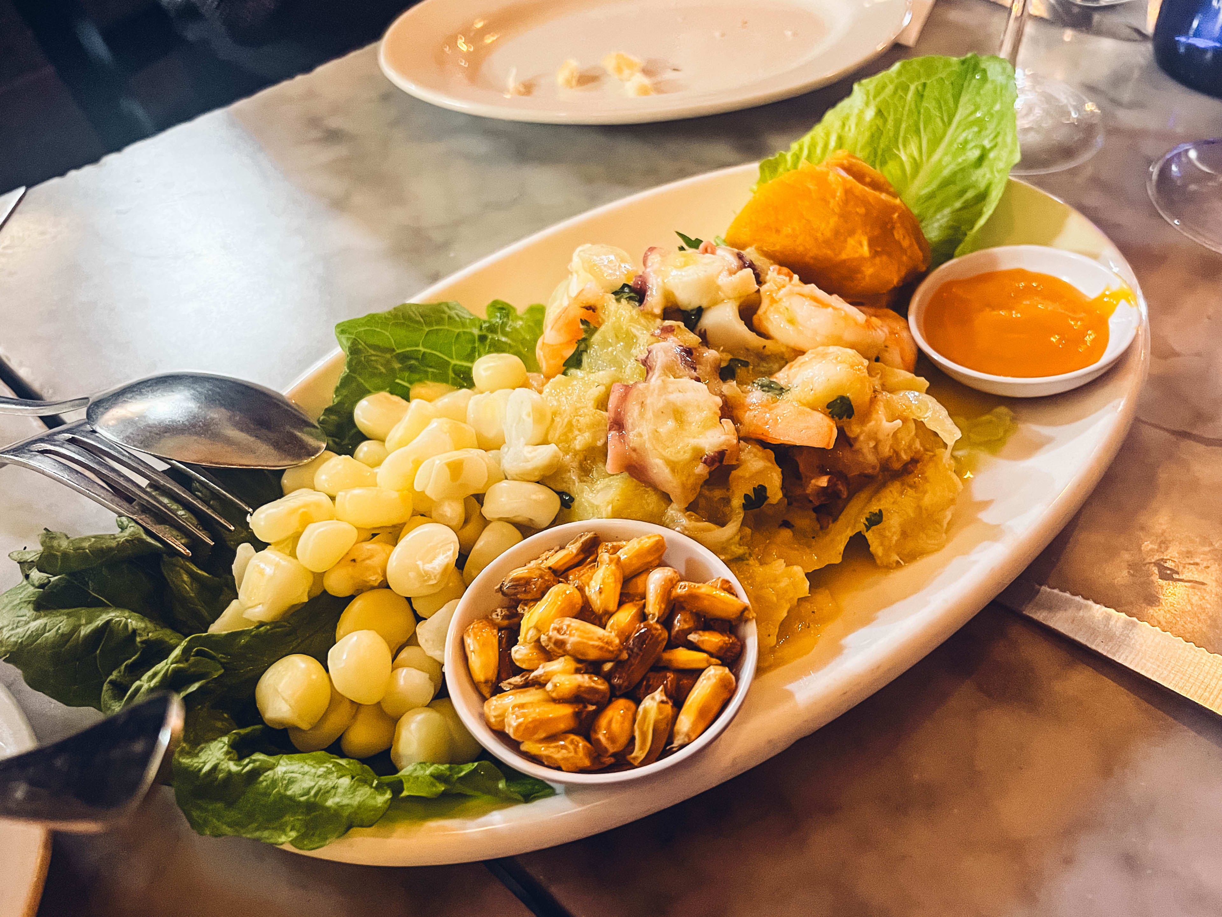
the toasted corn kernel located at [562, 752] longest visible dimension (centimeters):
1.5
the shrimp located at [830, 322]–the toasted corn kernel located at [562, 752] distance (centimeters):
13.8
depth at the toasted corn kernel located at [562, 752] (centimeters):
20.4
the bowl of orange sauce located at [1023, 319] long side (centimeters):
7.1
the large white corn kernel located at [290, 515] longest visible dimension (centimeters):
2.2
